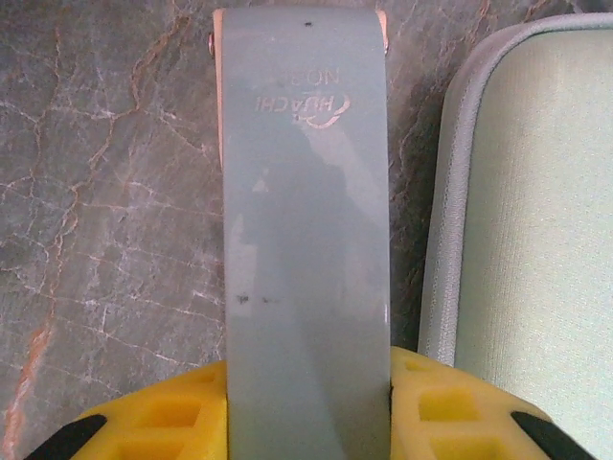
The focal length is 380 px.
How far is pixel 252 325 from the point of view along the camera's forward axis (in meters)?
0.07

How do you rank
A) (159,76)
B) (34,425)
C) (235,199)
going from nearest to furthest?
1. (235,199)
2. (159,76)
3. (34,425)

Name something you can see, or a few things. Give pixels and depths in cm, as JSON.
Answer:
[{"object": "pencil case", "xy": [536, 211], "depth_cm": 8.1}, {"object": "slim teal bar", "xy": [306, 192], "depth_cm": 6.9}, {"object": "bench", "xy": [105, 192], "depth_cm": 12.0}]

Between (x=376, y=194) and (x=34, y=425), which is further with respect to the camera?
(x=34, y=425)

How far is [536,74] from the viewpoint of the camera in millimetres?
82

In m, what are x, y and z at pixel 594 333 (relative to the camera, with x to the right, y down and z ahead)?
(0.066, 0.023, 0.085)

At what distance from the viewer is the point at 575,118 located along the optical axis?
0.08 metres

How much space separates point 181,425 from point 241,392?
1.3 centimetres

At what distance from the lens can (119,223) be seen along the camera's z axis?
0.399 feet

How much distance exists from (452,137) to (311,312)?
58mm

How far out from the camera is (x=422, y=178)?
12.2 cm

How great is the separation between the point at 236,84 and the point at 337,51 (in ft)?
0.07

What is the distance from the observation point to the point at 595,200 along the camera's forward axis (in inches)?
3.15

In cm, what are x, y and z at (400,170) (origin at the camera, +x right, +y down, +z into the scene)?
(3.2, -2.0, 12.2)

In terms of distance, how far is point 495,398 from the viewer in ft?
0.21

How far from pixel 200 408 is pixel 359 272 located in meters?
0.04

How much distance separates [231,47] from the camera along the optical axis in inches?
2.72

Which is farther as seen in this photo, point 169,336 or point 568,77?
point 169,336
